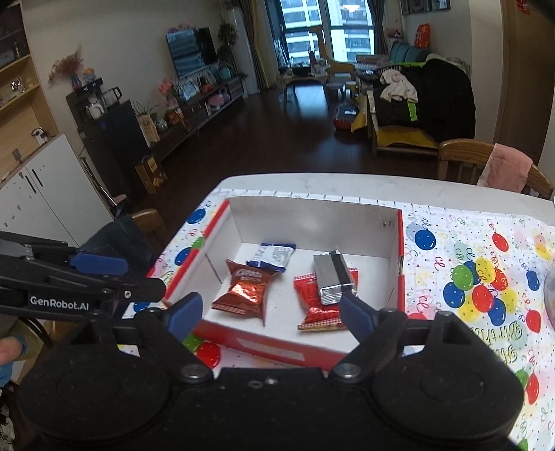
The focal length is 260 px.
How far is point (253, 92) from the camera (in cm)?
419.8
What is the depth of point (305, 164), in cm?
209.3
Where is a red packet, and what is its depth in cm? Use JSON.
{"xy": [317, 309], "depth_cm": 33.3}
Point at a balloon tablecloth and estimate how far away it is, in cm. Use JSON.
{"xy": [479, 278], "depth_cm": 33.0}
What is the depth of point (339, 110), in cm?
262.0
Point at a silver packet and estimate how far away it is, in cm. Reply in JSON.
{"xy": [331, 276], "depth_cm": 34.4}
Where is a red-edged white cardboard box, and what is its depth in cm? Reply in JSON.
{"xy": [312, 219], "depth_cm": 40.6}
